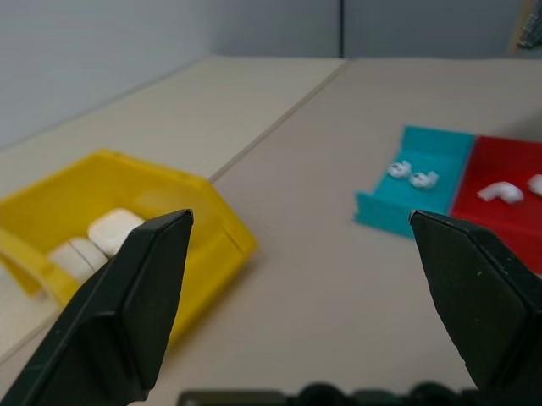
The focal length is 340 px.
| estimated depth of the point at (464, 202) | 29.7 cm |
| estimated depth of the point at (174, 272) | 8.1 cm |
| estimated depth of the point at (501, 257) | 6.9 cm |
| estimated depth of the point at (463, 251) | 7.6 cm |
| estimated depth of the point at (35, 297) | 26.6 cm |
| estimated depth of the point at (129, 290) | 6.2 cm |
